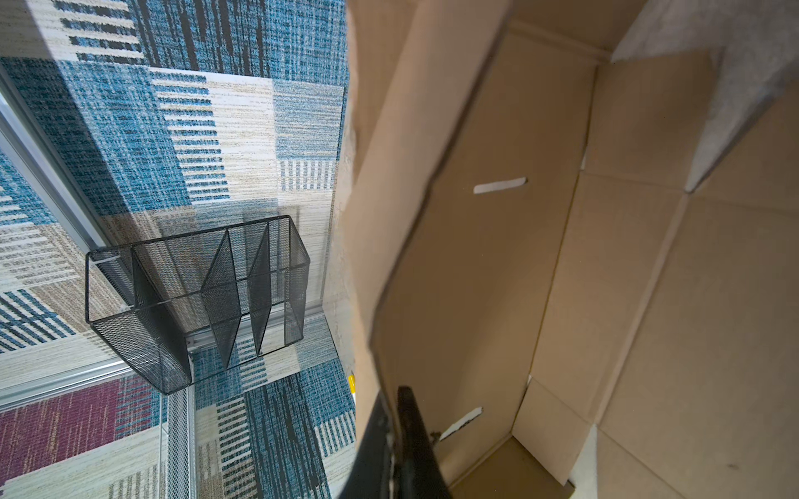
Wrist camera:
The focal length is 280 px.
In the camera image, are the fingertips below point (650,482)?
no
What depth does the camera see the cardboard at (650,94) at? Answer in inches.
approximately 5.2 inches
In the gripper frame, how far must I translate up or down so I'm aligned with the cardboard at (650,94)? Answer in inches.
3.5 inches up
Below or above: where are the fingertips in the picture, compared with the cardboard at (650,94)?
below
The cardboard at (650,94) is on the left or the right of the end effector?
right
